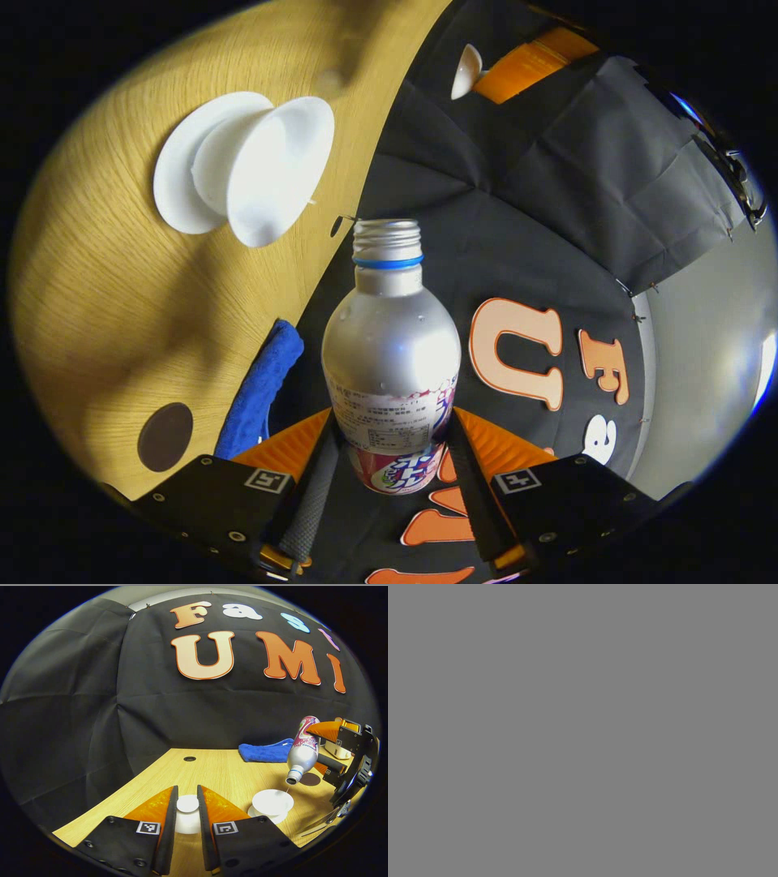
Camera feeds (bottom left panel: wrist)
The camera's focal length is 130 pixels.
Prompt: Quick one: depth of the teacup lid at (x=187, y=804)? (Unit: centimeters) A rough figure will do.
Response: 10 centimeters or so.

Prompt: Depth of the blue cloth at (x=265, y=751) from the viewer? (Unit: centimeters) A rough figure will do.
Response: It's about 53 centimeters away.

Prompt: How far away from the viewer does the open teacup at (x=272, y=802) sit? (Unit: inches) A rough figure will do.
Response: The camera is 7 inches from the open teacup at (x=272, y=802).

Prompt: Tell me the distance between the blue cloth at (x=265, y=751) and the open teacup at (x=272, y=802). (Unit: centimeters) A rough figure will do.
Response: Estimated: 40 centimeters.

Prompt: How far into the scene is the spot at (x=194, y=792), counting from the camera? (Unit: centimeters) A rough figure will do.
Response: 33 centimeters from the camera.

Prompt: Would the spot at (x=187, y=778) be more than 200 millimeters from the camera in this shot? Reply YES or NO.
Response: YES

